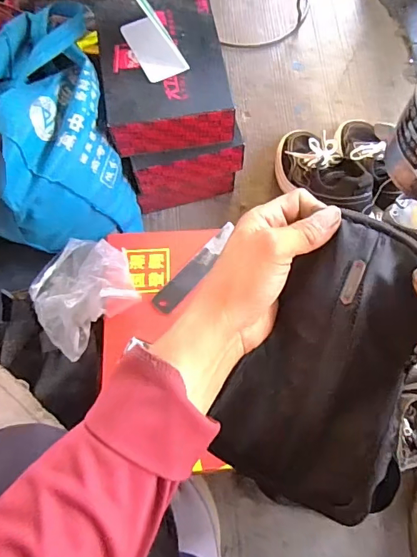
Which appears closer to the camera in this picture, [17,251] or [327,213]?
[327,213]

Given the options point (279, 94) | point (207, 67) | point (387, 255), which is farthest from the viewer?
point (279, 94)

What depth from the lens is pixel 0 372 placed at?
1.894ft

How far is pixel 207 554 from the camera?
594 mm

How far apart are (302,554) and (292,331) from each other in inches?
18.62

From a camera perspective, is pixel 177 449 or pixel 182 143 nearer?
pixel 177 449

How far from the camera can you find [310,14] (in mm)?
864

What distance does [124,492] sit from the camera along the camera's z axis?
0.893 feet

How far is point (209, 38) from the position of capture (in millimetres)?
604

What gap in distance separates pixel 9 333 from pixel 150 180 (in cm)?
28.2

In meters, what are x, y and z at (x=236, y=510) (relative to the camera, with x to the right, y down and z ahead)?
(0.041, 0.327, 0.672)

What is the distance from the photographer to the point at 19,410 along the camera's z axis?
1.870 ft

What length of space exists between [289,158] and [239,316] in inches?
20.16

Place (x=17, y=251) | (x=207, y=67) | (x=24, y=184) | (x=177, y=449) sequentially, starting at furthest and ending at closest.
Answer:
(x=17, y=251) → (x=207, y=67) → (x=24, y=184) → (x=177, y=449)

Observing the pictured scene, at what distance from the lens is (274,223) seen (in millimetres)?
332

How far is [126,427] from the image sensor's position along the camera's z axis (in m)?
0.278

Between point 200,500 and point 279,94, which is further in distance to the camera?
point 279,94

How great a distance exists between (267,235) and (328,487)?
0.652ft

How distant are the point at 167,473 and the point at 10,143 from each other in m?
0.405

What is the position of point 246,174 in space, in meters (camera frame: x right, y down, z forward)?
(0.070, -0.189, 0.807)

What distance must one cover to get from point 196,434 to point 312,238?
5.87 inches

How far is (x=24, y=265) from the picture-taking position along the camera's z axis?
2.296 feet

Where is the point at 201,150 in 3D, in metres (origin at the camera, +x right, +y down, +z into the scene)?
(-0.010, -0.191, 0.661)
